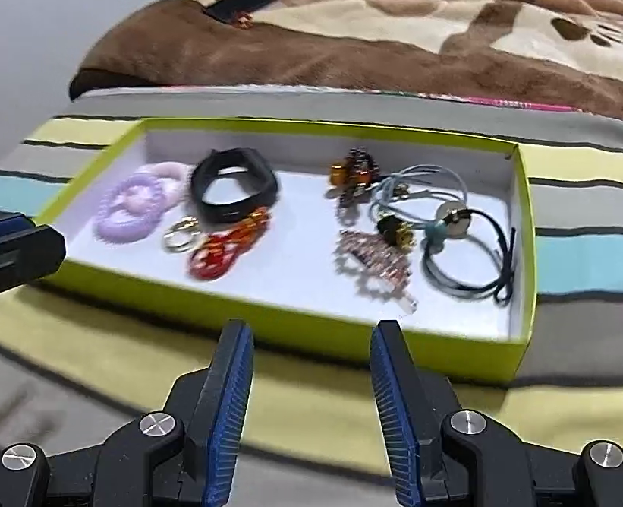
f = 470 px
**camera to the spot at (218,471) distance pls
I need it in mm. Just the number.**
78

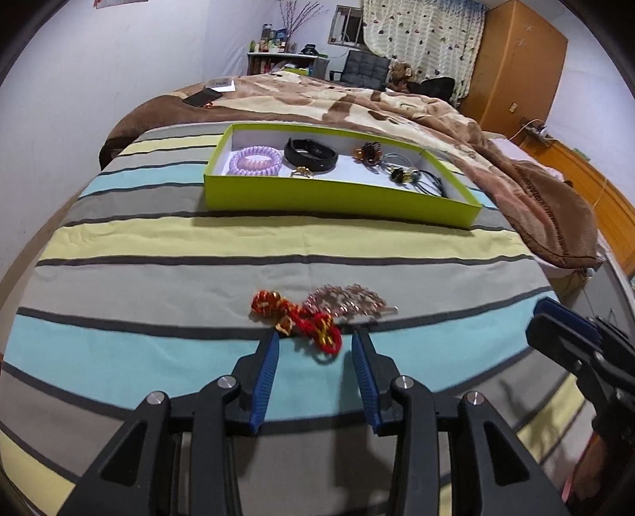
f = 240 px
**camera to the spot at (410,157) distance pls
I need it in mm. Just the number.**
317

